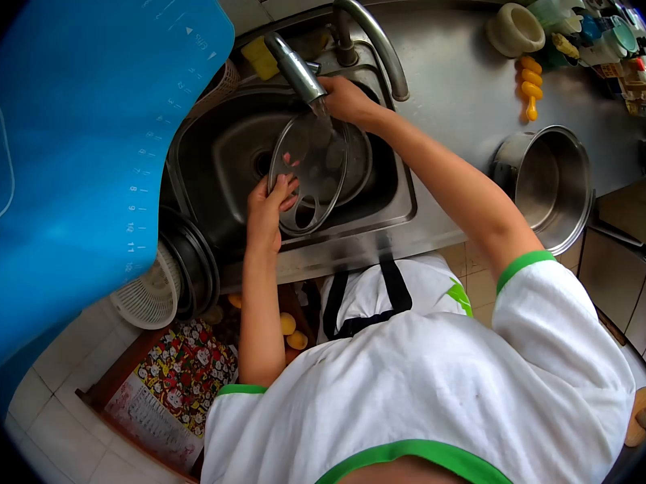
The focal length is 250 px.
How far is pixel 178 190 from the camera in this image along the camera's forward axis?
54.0 cm

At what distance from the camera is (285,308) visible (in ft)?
2.48

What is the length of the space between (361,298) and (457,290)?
0.556 ft

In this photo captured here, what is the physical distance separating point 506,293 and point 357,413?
6.69 inches

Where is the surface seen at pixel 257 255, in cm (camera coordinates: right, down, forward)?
(-9.3, 2.0, 34.5)

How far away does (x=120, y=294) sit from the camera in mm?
490

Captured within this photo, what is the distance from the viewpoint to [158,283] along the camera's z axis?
52.2 cm

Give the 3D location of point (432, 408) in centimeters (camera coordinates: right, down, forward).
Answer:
(8.0, 12.4, 14.0)

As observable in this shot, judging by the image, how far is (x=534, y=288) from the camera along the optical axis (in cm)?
15.2

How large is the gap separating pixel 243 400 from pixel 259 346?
0.09 m

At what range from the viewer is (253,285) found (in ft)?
1.12

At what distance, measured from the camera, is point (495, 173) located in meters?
0.33

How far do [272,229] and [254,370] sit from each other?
0.696ft

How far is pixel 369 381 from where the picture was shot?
18.4 cm

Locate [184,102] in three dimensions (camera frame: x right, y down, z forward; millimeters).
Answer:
(-73, -72, 100)

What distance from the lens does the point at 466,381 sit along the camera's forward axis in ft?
0.46
